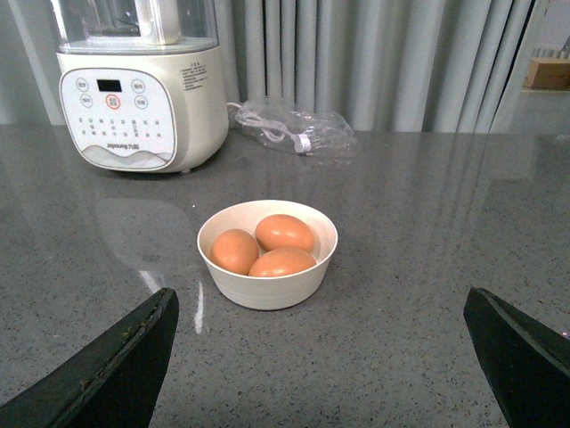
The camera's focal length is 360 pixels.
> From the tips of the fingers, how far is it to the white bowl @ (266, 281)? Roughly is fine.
The white bowl @ (266, 281) is 0.16 m away.
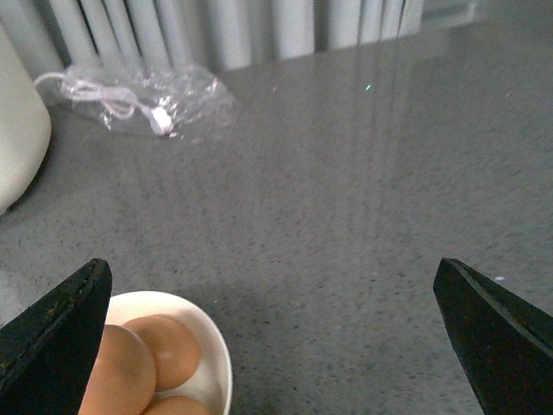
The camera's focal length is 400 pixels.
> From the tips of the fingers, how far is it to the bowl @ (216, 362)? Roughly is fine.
The bowl @ (216, 362) is 0.15 m away.
